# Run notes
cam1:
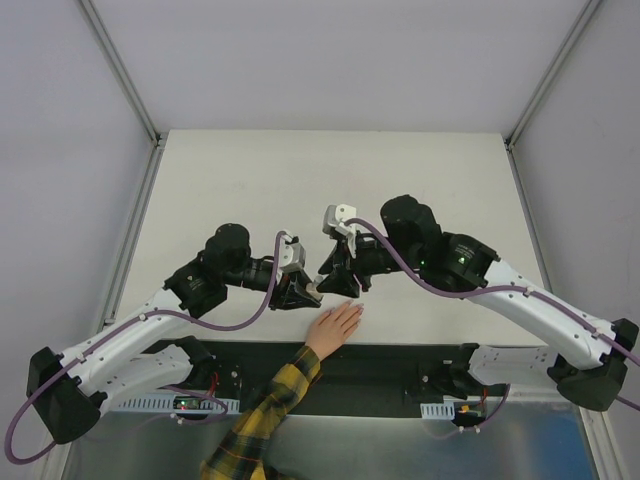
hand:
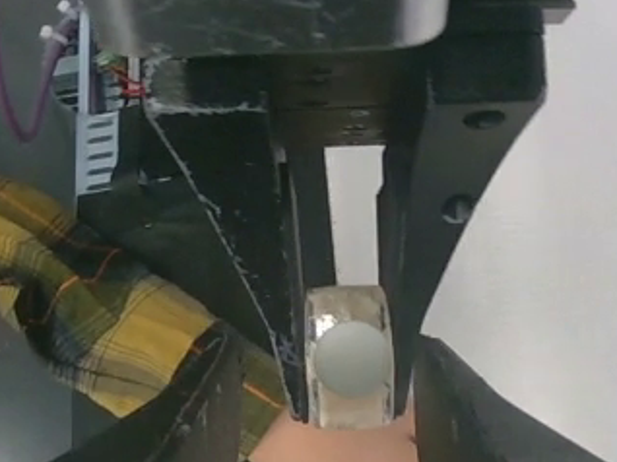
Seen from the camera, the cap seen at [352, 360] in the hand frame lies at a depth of 18.5cm.
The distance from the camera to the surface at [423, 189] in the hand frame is 16.4cm.
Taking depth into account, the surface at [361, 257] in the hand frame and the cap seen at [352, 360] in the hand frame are 27.1cm apart.
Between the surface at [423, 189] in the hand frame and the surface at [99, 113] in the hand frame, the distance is 40.4cm.
